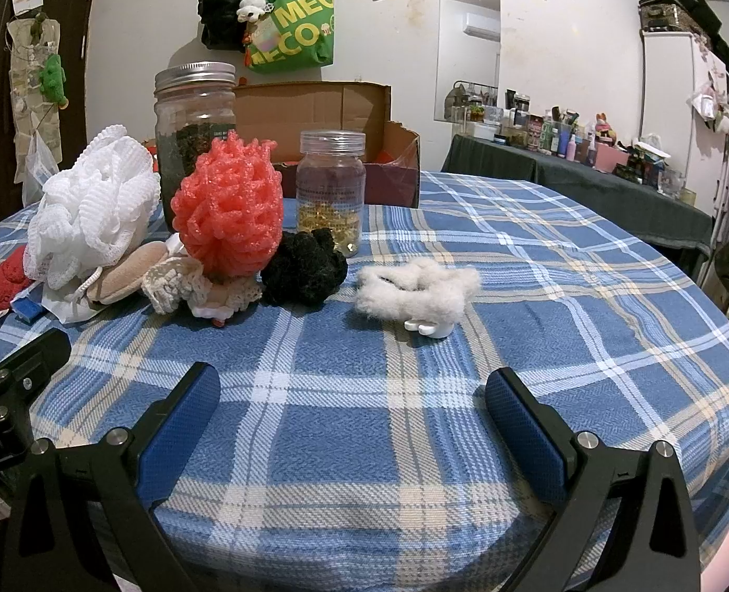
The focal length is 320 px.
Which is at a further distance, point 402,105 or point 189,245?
point 402,105

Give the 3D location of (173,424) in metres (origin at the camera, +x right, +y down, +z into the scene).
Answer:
(-0.050, 0.035, 0.070)

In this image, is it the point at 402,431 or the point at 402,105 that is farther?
the point at 402,105

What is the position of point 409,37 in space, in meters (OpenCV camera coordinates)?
(0.200, -1.066, 1.011)

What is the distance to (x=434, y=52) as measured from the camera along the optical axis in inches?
41.37

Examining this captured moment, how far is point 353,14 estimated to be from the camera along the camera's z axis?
945 millimetres

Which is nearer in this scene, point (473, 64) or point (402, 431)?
point (402, 431)

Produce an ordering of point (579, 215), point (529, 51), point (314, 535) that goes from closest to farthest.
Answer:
point (314, 535) → point (579, 215) → point (529, 51)

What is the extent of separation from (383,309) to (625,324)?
14.9 cm

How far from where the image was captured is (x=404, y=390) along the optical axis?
111mm

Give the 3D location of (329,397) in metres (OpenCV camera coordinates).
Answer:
(-0.012, 0.035, 0.106)

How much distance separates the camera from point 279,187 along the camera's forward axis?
119mm

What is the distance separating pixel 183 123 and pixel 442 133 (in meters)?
1.33

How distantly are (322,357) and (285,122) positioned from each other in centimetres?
47.6

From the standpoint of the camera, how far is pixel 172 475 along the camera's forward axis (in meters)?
0.07

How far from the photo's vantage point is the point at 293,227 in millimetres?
243

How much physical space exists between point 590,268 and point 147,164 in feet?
1.03

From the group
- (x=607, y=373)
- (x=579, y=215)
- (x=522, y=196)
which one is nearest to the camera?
(x=607, y=373)

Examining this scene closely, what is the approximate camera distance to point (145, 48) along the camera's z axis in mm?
886

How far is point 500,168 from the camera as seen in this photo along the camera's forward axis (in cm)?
86.5

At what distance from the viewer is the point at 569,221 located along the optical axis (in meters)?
0.31

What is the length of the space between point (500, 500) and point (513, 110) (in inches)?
54.22

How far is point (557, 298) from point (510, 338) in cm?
5.8
